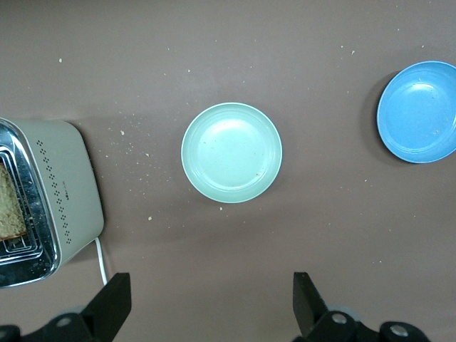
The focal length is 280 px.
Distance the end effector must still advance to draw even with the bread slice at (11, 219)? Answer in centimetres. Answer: 21.9 cm
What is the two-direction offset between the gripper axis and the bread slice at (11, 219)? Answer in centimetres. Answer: Left: 29.8 cm, down: 2.1 cm
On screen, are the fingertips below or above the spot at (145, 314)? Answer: Above
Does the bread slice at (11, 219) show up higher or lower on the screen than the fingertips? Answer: Higher
